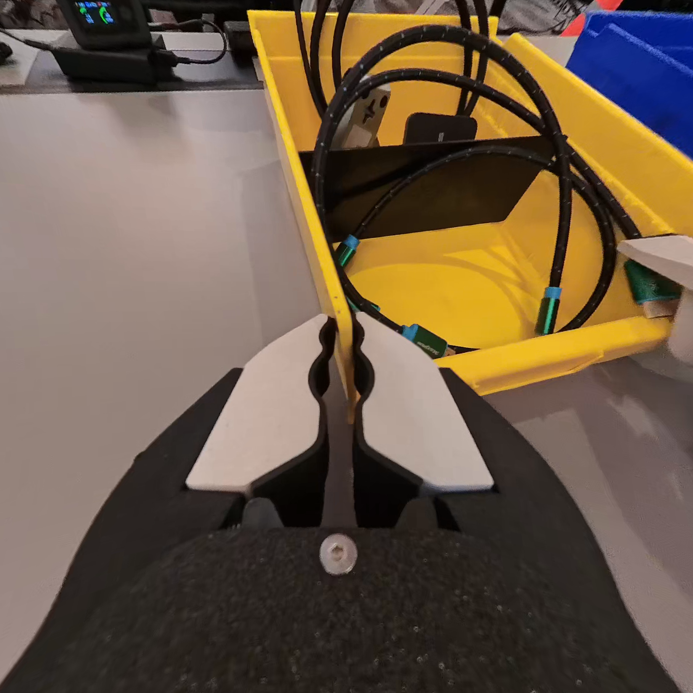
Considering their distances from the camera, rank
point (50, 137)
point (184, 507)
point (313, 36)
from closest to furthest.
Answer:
point (184, 507) < point (313, 36) < point (50, 137)

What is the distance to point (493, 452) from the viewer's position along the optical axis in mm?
70

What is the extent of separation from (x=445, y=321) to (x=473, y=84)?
0.471ft

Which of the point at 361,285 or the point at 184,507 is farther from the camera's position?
the point at 361,285

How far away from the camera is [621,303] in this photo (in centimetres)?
20.0

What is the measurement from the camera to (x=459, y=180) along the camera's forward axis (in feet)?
0.74

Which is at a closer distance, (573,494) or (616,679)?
(616,679)

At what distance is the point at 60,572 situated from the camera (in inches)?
5.56

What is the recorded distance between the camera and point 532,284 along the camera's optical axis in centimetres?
25.0

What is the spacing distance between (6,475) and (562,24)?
14.365 feet

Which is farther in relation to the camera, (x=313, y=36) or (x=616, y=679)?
(x=313, y=36)

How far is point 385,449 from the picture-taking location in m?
0.07

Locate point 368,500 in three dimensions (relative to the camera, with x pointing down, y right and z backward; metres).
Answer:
(0.080, 0.012, -0.161)

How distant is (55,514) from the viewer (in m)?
0.15

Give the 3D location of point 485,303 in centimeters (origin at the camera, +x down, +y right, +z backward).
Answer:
(-3.4, 10.8, -23.7)

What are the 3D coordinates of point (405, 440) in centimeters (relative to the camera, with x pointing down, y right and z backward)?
(2.2, 1.4, -7.2)

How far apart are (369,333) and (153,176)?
0.29 meters

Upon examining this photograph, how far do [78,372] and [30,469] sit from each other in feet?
0.18

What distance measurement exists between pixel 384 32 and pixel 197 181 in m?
0.20

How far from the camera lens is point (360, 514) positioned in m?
0.16

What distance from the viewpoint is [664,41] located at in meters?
0.33

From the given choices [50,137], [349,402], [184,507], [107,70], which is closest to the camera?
[184,507]

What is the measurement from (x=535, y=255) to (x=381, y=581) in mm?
279
